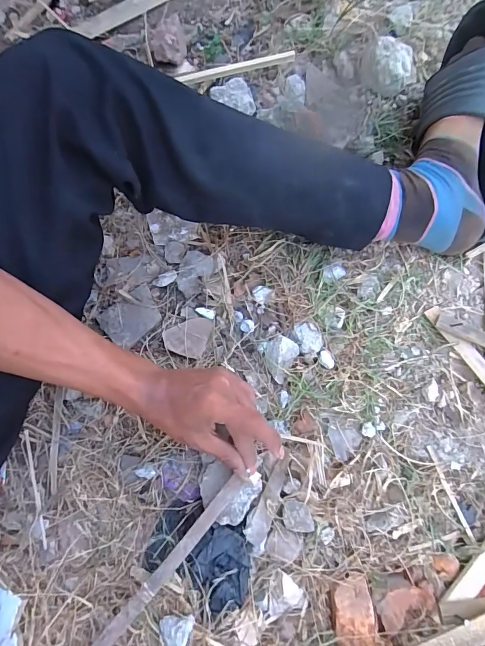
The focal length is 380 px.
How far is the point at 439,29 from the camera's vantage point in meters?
0.592

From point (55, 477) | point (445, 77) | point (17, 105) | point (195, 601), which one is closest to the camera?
point (17, 105)

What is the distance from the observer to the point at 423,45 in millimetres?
577

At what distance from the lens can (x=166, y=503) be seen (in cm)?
39.2

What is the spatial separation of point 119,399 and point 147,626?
0.215m

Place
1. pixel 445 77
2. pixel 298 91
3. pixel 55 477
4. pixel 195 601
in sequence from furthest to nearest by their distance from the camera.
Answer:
pixel 298 91 → pixel 445 77 → pixel 55 477 → pixel 195 601

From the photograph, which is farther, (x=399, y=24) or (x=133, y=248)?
(x=399, y=24)

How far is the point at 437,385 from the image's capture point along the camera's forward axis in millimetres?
430

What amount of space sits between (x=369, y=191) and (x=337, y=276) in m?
0.110

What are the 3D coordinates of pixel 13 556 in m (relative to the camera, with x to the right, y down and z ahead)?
(-0.223, 0.228, 0.367)

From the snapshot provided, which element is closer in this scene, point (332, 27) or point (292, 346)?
point (292, 346)

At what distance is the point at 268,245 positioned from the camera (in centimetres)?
47.5

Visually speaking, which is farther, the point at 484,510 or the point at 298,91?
the point at 298,91

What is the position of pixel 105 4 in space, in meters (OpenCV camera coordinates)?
(-0.217, -0.504, 0.595)

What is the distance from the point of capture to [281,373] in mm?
423

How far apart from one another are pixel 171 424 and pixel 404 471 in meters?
0.256

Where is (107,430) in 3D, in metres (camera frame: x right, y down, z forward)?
(-0.153, 0.123, 0.429)

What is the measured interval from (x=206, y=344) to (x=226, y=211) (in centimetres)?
15.7

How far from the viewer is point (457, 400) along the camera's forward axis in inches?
16.78

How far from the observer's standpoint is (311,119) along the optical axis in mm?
493

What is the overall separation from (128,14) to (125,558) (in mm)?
745

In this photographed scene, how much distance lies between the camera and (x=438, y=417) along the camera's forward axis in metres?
0.423

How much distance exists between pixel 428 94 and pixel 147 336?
45.5cm
